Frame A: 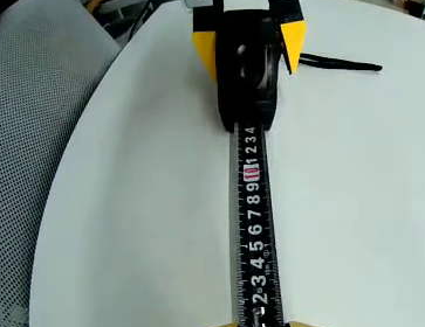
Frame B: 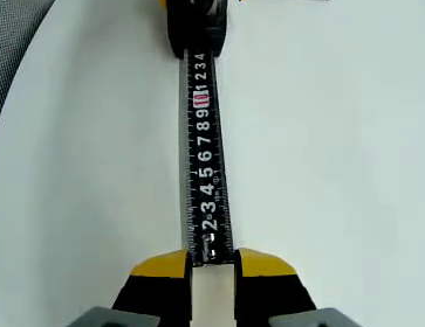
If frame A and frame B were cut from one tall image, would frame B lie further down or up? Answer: down
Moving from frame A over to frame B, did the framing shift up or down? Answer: down
